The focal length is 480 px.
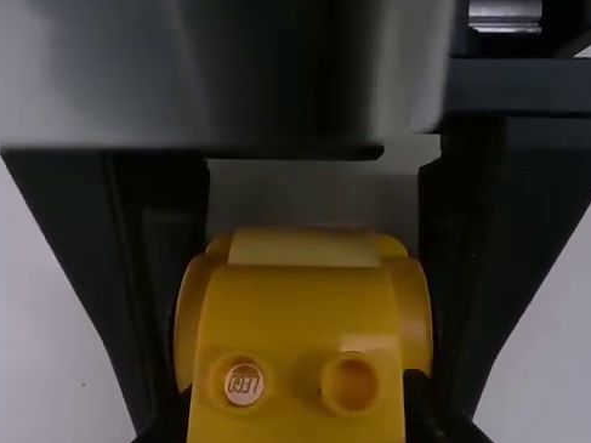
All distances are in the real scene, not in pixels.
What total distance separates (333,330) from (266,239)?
2.6cm

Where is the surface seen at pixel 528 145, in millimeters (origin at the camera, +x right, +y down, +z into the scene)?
(37, -12, 74)

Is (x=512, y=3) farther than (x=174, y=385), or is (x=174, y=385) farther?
(x=174, y=385)

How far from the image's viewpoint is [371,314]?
8.1 centimetres

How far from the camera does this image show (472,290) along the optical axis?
86 millimetres

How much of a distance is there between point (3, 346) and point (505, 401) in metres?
0.140

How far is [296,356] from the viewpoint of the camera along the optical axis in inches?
3.03

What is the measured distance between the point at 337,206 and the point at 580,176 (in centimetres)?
8.1

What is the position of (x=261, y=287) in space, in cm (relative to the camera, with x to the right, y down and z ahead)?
(-0.6, 1.2, 8.3)

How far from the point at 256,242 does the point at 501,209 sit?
46mm

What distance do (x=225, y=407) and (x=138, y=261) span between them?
0.033 meters

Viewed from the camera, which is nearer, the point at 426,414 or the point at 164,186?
the point at 426,414

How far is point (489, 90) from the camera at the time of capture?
0.074 meters

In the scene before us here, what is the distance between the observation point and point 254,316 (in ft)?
0.263

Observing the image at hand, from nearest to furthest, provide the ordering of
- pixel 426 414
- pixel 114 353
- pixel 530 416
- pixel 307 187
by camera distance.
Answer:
1. pixel 426 414
2. pixel 114 353
3. pixel 530 416
4. pixel 307 187

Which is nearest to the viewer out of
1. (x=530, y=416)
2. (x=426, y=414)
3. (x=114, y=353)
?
(x=426, y=414)

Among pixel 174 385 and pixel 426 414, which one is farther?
pixel 174 385

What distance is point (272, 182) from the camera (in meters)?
0.153

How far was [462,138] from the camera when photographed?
9.6 cm

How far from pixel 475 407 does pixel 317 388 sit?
0.136 ft

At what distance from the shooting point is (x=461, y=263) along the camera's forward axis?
88mm

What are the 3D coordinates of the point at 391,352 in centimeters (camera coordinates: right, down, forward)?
(1.6, 2.2, 7.8)

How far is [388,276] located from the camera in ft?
0.286
